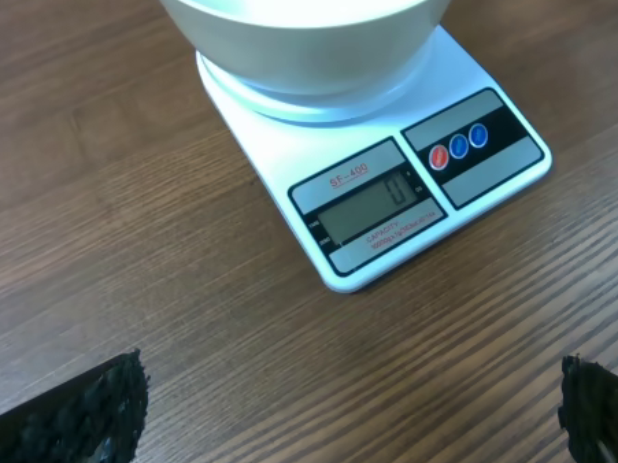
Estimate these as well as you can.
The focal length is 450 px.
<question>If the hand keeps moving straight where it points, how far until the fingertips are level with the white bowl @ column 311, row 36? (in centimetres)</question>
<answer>11.9 centimetres</answer>
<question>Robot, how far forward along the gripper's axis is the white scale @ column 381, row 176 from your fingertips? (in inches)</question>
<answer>6.2 inches</answer>
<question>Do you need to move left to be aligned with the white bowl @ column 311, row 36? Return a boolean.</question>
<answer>true</answer>
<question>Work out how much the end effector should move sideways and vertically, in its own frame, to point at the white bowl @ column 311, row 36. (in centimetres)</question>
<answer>left: 2.0 centimetres, then up: 6.2 centimetres</answer>
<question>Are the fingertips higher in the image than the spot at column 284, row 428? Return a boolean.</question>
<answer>true</answer>
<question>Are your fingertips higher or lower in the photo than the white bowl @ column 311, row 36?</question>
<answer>lower</answer>
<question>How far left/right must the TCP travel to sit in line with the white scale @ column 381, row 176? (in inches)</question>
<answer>right: 0.4 inches</answer>
